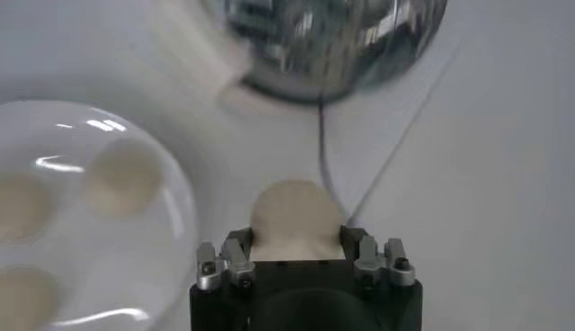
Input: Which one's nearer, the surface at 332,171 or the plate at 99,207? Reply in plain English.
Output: Weighing the surface at 332,171 against the plate at 99,207 for camera distance, the nearer is the plate at 99,207.
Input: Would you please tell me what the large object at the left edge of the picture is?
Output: A white plate
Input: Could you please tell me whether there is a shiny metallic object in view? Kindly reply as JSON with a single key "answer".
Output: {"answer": "yes"}
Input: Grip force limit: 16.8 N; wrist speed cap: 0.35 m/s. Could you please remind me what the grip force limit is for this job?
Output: 16.8 N
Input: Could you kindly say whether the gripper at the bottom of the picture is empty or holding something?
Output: The gripper appears to be holding a pale, rounded item.
